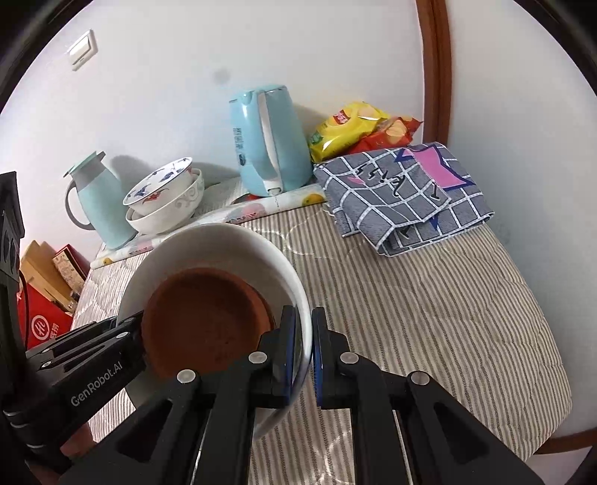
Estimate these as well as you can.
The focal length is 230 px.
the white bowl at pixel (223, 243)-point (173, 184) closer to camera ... The white bowl at pixel (223, 243)
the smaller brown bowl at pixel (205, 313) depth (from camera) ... 11.9 centimetres
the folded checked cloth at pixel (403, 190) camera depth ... 32.7 centimetres
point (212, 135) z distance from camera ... 44.5 centimetres
